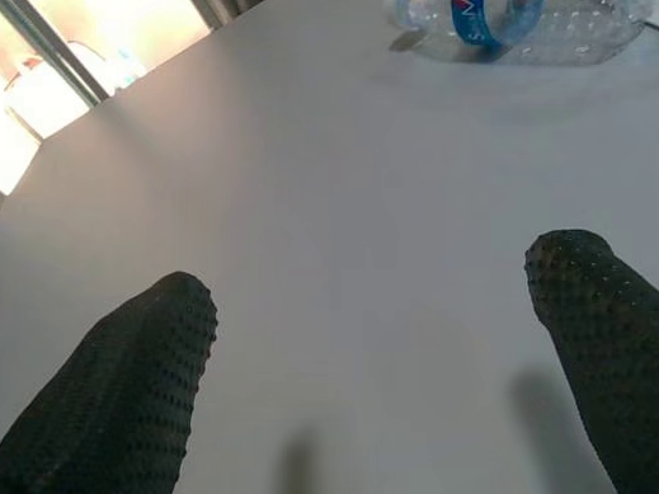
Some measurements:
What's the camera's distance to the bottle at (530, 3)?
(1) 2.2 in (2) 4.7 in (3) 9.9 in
3
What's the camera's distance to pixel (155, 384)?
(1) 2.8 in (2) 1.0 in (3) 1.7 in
1
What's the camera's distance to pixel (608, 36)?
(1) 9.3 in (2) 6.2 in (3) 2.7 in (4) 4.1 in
1
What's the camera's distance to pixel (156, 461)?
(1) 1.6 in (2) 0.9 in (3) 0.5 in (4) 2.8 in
4
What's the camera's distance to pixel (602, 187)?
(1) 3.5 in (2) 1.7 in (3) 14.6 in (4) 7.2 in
4
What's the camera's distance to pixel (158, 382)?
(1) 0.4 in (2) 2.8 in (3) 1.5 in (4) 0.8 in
2
